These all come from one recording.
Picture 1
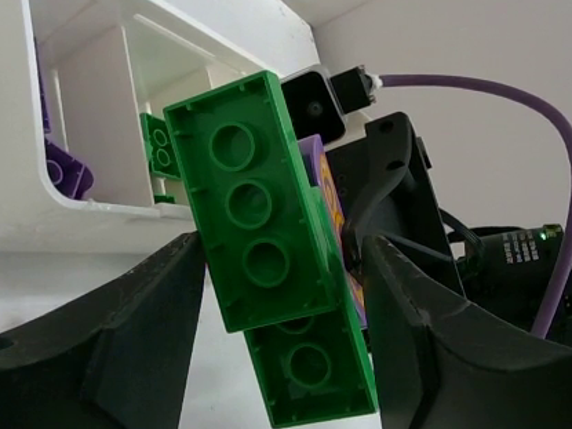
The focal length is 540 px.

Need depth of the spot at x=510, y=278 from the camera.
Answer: 27.8 cm.
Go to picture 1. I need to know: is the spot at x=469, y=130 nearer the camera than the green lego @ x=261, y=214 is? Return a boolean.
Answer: False
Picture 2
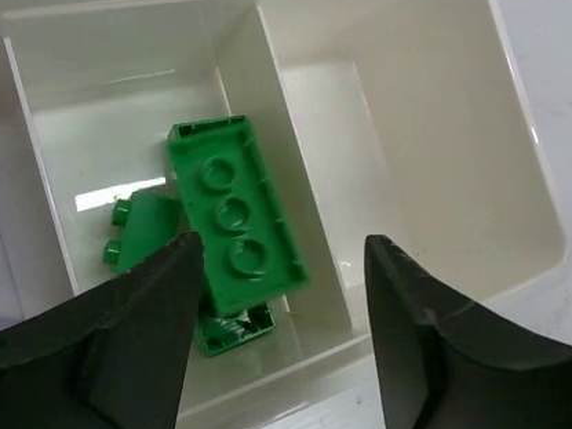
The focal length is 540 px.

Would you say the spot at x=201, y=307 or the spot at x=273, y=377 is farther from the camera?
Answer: The spot at x=201, y=307.
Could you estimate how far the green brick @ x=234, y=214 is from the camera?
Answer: 21.1 cm.
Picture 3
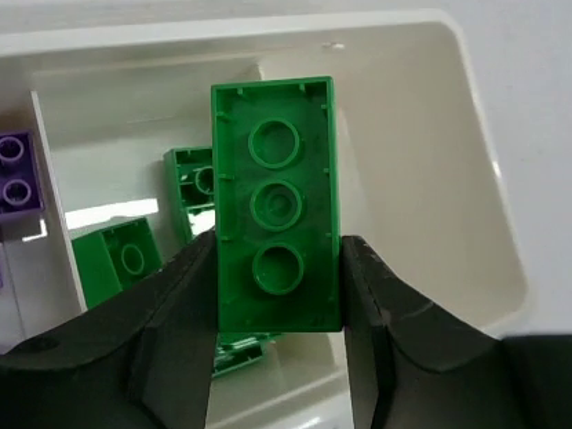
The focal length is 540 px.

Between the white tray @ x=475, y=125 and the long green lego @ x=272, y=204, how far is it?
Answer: 13.4 cm.
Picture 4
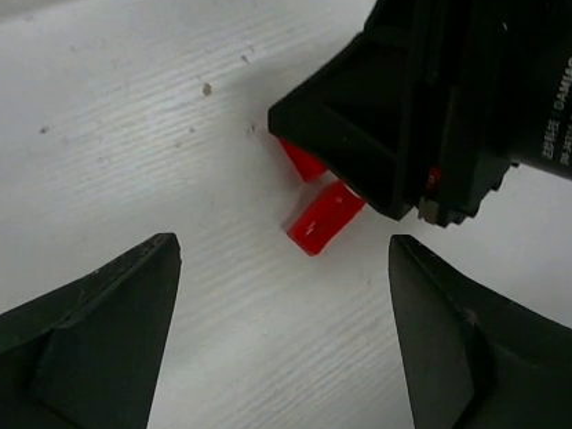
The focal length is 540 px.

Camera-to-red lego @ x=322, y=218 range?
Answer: 24.1 cm.
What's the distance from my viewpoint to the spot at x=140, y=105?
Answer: 23.3 cm.
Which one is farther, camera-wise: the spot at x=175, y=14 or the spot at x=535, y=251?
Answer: The spot at x=535, y=251.
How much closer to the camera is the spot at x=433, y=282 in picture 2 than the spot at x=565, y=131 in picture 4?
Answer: 3.4 cm.
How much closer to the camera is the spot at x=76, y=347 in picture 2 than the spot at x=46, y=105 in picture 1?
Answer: 24.3 cm.
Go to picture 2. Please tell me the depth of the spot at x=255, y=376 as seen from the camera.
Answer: 18.6 cm.
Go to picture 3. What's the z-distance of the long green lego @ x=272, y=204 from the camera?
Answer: 14.0 cm.
